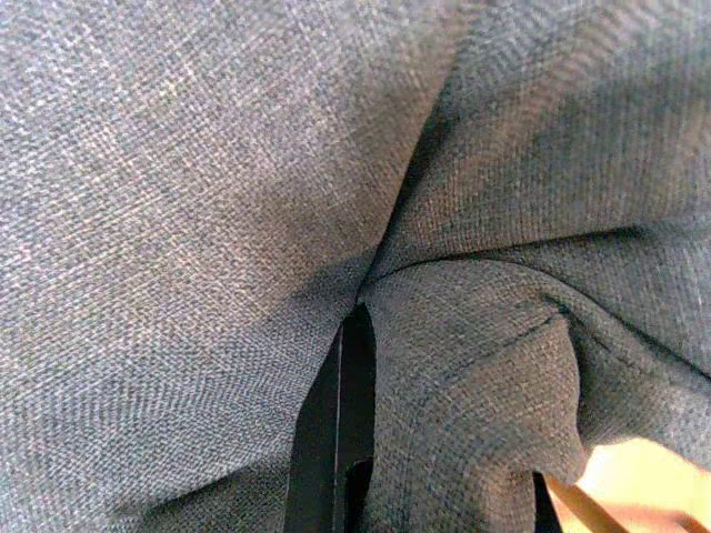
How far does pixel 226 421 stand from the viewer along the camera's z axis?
9.0cm

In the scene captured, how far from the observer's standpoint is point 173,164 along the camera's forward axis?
5.9cm

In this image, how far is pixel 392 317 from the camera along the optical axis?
0.232 feet

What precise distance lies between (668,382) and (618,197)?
0.098 feet

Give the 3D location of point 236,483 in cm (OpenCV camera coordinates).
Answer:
(-2.6, 4.8, 9.7)

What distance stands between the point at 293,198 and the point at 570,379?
0.046m

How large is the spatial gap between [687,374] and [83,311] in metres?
0.089

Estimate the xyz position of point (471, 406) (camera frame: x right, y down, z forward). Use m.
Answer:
(0.015, 0.019, 0.058)

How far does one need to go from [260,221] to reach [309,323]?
0.096 feet

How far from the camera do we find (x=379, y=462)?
0.061m

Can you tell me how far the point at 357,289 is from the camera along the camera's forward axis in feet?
0.291

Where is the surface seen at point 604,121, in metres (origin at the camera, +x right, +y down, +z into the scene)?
(0.032, -0.018, 0.057)

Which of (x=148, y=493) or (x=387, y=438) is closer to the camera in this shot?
(x=387, y=438)

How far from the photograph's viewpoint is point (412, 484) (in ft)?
0.188

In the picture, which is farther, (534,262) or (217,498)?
(217,498)

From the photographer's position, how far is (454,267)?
0.070 meters

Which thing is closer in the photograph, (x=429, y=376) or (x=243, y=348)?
(x=429, y=376)

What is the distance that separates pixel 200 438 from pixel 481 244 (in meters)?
0.065

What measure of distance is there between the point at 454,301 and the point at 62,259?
0.055 meters

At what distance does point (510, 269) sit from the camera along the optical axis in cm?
6.7

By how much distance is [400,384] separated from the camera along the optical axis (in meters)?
0.063
